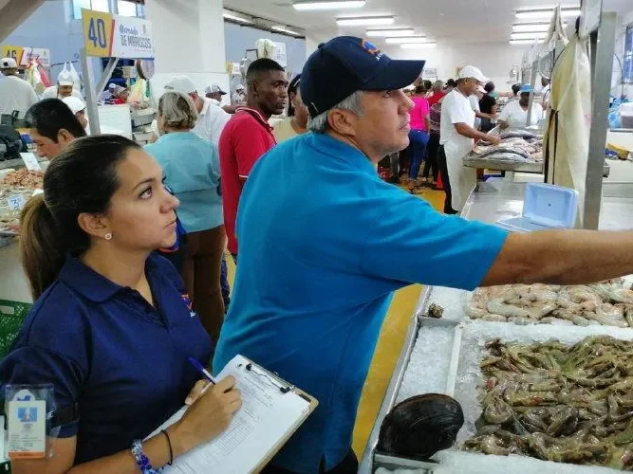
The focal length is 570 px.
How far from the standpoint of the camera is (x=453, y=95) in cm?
721

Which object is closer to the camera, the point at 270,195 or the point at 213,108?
the point at 270,195

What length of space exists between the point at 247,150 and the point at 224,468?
2.70 m

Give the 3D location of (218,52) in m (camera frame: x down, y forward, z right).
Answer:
(-4.12, 12.91, -2.17)

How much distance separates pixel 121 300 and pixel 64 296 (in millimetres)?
140

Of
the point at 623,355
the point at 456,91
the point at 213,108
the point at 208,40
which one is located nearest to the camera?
the point at 623,355

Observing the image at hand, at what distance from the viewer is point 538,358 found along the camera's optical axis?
7.09 feet

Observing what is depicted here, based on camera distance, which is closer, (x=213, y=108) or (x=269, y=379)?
(x=269, y=379)

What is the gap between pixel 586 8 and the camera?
10.2 feet

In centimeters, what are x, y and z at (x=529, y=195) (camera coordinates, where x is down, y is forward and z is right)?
(-23, 313, 119)

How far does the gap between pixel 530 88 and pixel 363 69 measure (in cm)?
878

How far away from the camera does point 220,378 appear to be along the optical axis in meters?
1.35

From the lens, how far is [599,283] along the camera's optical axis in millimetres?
2758

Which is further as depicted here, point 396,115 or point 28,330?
point 396,115

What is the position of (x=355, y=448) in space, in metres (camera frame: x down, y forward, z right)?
(1.24, 3.34, 0.23)

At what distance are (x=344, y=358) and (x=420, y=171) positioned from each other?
40.5 ft

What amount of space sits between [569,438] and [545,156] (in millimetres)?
2518

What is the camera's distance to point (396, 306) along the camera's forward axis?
5452mm

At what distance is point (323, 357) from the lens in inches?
58.7

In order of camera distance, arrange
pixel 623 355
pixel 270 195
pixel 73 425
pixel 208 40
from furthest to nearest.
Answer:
pixel 208 40
pixel 623 355
pixel 270 195
pixel 73 425

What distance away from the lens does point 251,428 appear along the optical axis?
4.11 feet

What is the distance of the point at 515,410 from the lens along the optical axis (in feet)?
6.06

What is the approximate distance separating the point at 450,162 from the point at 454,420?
250 inches
